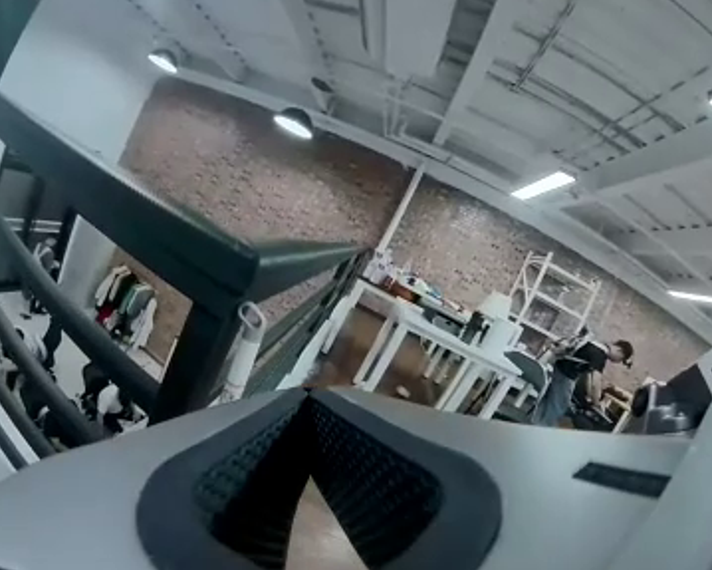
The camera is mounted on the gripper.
Q: Need the camera-distance difference: the spot at pixel (246, 205) minus the spot at pixel (183, 356). In m, please. Answer in JSON.
A: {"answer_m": 4.36}
Q: Need the camera-distance difference: the spot at pixel (94, 58) minus the spot at pixel (504, 302). In m, please. Answer in JSON.
A: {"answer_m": 0.80}
Q: Judge whether the spot at pixel (441, 259) lies more than 2 m away from the camera. Answer in JSON.
A: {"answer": true}
